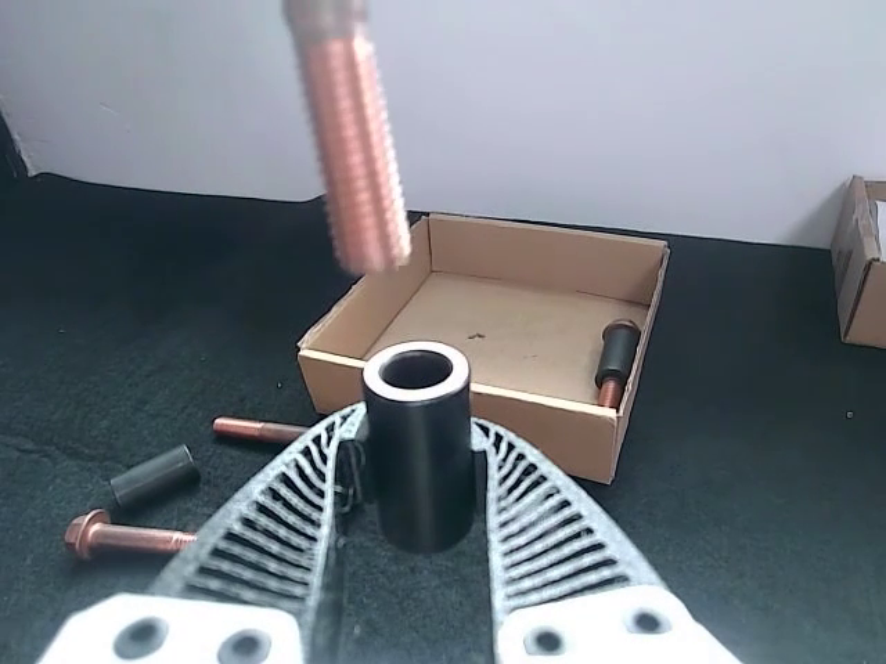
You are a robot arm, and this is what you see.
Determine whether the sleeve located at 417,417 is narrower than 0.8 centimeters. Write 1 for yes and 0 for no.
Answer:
0
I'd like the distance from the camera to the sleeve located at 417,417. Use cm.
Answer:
About 11.0 centimeters.
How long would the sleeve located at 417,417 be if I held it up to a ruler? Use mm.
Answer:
About 42 millimeters.
